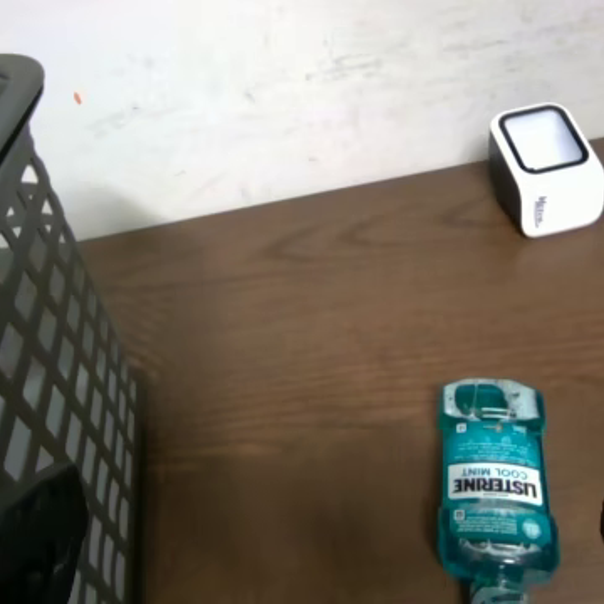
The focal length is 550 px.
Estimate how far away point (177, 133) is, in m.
0.603
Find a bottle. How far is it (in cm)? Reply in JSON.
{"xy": [497, 546], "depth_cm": 31.6}
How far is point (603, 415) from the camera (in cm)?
40.5
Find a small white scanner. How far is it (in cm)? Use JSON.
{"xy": [546, 170], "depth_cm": 52.9}
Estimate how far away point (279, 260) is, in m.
0.590
